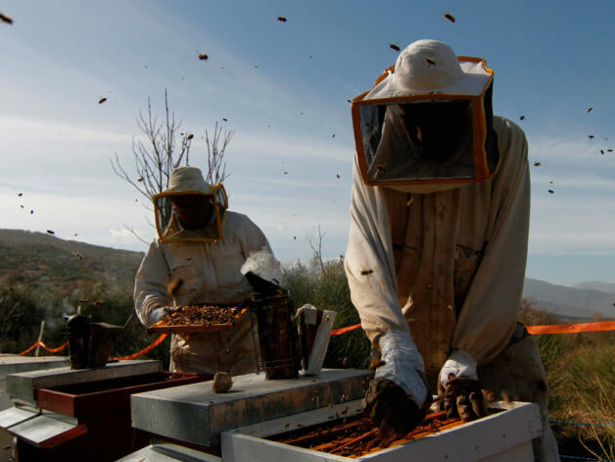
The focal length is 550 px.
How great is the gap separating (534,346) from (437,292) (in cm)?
42

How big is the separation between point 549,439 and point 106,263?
155 feet

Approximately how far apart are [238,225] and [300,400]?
3401 millimetres

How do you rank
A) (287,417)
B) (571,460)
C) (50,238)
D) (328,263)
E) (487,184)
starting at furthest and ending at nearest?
(50,238) > (328,263) > (571,460) > (487,184) > (287,417)

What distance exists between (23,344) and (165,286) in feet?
32.1

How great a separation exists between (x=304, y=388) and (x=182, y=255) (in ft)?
10.9

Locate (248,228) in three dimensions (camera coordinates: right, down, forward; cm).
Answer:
(-55, -3, 508)

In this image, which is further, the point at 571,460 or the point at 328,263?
the point at 328,263

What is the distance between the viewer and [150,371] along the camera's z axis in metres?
3.61

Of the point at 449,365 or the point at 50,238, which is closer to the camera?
the point at 449,365

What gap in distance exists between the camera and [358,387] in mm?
2010

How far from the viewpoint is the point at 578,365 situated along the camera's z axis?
7.18m

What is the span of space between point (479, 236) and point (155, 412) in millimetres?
1331

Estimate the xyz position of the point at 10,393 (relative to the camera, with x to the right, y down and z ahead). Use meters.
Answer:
(-1.80, 0.99, 3.34)

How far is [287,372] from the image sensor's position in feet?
6.89

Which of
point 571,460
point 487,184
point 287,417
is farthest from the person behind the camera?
point 571,460

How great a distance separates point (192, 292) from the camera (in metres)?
4.84

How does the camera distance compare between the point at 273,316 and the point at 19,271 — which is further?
the point at 19,271

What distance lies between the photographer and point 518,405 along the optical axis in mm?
1556

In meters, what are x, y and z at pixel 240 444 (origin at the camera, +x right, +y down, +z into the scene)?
(-0.18, 0.57, 1.45)

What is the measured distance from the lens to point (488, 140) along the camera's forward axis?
1.96m

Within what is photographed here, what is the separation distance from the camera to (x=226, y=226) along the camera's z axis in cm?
509

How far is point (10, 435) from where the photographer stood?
11.5ft
